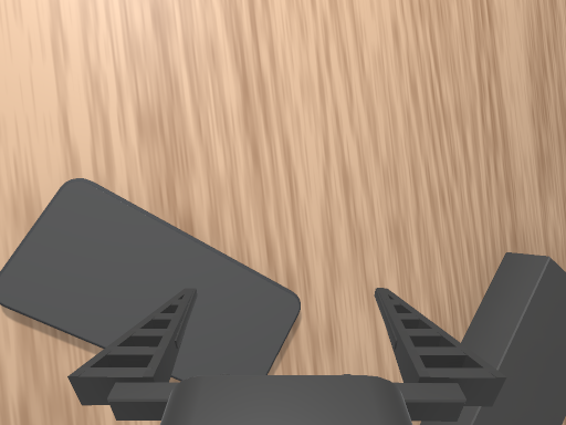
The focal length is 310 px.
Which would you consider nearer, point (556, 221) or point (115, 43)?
point (115, 43)

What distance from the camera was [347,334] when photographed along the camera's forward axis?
21.9 centimetres

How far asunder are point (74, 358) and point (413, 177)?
25.1 centimetres

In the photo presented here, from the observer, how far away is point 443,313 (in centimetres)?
24.4

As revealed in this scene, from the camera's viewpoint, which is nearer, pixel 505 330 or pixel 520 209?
pixel 505 330

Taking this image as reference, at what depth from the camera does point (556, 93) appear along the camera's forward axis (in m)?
0.29

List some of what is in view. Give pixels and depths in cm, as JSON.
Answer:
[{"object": "phone", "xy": [133, 270], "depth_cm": 17.2}, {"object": "box", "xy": [522, 343], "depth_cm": 22.1}]

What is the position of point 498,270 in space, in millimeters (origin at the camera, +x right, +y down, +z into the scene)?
(181, 49, 260)

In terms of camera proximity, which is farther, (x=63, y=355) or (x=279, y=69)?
(x=279, y=69)

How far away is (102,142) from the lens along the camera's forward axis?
0.18 metres

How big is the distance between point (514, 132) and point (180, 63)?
280 millimetres

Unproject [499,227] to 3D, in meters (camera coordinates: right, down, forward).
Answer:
(0.185, 0.013, 0.264)

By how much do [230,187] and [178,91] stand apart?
67 millimetres

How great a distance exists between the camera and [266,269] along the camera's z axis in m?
0.20

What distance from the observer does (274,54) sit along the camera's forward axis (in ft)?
0.69

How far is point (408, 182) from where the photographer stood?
9.36 inches

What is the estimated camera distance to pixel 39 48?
0.17 meters

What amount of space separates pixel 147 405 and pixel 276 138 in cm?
16.2
